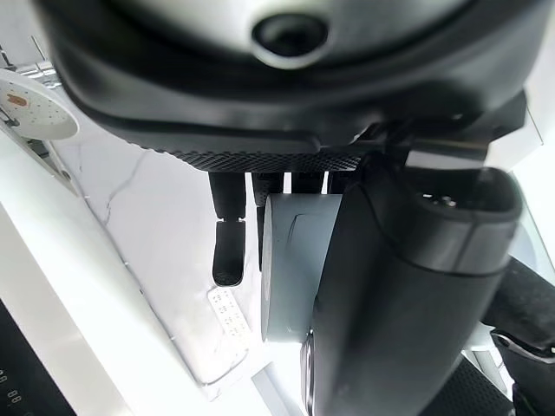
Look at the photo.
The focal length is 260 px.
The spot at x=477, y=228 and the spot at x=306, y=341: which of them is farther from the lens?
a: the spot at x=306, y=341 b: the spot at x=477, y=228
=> a: the spot at x=306, y=341
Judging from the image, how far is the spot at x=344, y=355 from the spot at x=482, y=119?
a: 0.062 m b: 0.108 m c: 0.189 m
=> a: 0.062 m
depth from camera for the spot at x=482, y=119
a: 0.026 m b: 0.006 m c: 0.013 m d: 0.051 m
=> d: 0.051 m
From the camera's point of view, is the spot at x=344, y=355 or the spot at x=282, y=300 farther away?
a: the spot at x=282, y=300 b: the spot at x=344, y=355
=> a: the spot at x=282, y=300
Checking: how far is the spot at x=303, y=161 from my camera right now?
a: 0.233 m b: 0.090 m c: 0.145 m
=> b: 0.090 m
